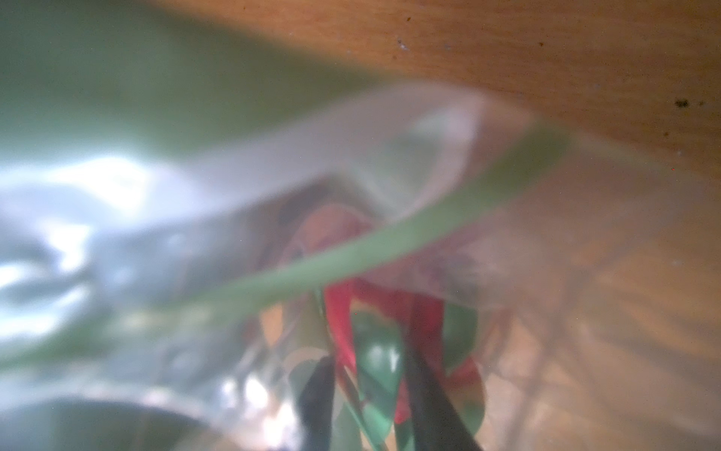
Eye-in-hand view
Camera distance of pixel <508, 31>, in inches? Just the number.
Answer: 6.2
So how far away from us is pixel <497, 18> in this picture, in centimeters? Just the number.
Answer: 16.0
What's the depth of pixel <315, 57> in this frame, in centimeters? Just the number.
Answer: 21.9
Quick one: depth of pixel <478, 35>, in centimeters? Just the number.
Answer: 16.4
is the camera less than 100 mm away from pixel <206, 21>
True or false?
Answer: false
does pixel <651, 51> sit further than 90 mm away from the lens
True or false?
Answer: true
